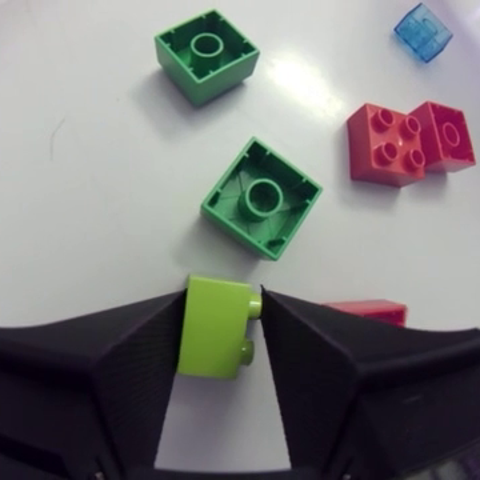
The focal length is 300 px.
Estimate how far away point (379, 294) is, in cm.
12.5
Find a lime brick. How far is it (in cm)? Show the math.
Pixel: (215, 332)
Edges: (183, 324), (245, 331)
Apparent span = √((245 - 183)² + (331 - 324)²) = 62 px
Actual span ≈ 2.0 cm
Distance from the camera = focal length · actual span / apparent span = 300 · 2.0 / 62 = 9.7 cm
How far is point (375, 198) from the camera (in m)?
0.13
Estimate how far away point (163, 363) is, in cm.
7.7
